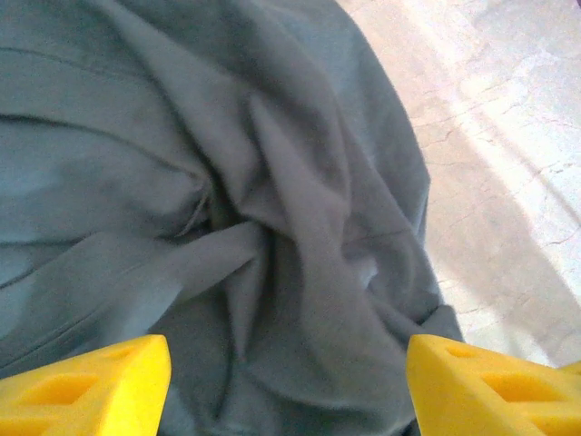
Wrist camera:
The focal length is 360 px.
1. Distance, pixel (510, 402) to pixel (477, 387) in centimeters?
0.5cm
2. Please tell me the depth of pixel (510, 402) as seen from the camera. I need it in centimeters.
6.0cm
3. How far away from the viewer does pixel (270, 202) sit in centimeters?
15.9cm
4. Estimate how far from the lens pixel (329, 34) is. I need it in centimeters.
20.7cm
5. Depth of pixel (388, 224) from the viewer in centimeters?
20.3cm
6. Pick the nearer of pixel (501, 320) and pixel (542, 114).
pixel (501, 320)
